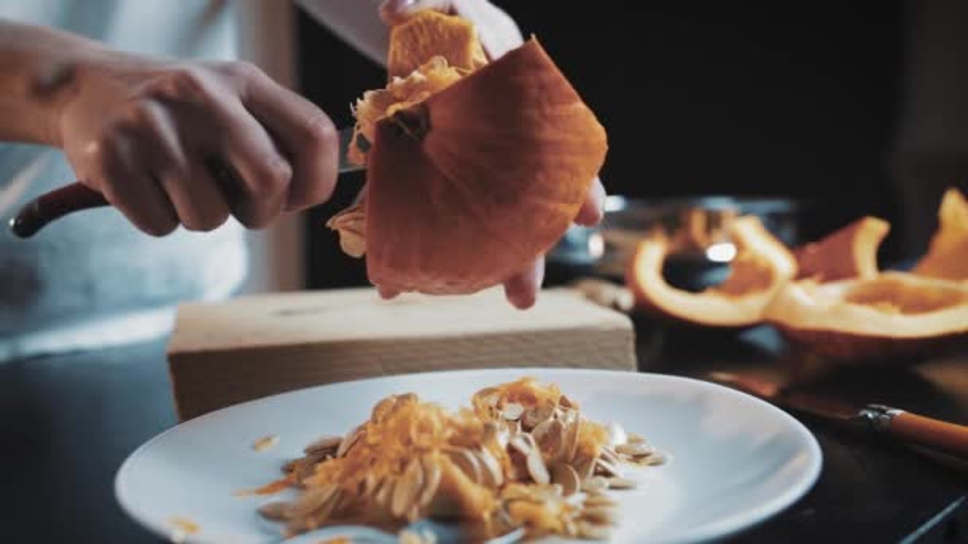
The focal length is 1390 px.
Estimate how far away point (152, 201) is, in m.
0.450
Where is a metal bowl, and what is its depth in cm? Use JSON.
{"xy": [679, 225], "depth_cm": 87.2}
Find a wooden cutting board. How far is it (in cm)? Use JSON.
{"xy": [379, 339], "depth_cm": 62.7}
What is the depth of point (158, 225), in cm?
45.6
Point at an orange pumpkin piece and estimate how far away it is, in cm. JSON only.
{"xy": [470, 166], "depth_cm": 47.0}
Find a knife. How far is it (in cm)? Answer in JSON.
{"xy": [96, 201], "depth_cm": 47.8}
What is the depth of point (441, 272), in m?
0.484
